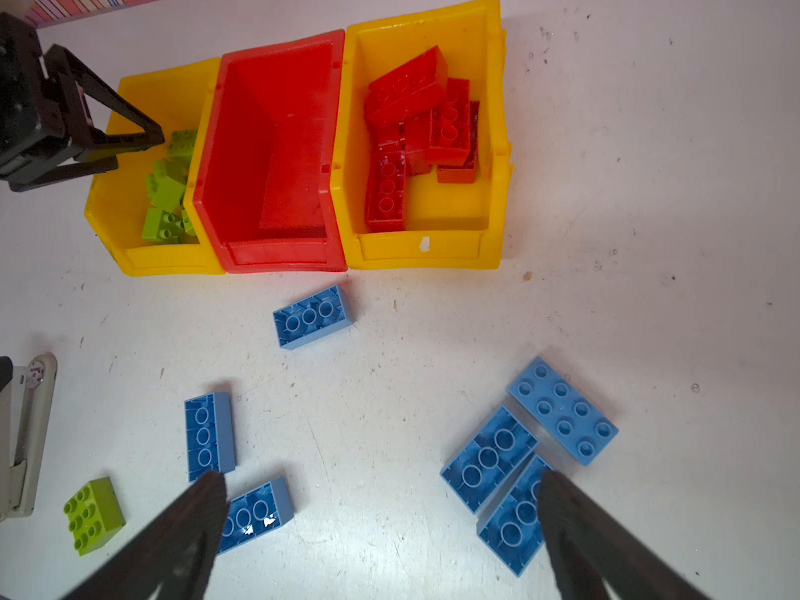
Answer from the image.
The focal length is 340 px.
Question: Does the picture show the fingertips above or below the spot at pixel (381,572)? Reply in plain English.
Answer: The fingertips appear above the spot at pixel (381,572) in the picture.

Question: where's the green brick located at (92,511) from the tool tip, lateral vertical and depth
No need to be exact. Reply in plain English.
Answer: 25 cm left, 21 cm down and 13 cm forward, gripper frame.

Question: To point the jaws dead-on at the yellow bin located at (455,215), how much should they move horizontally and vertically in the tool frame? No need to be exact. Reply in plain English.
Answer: I'd say 7 cm right and 2 cm up.

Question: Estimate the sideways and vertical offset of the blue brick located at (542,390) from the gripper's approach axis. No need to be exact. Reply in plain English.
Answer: The alignment correction needed for the blue brick located at (542,390) in gripper coordinates is 12 cm right and 7 cm down.

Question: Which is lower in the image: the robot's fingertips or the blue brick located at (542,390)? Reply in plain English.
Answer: The robot's fingertips are lower in the image.

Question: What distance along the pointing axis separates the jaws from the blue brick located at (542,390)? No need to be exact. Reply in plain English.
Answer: About 12 cm.

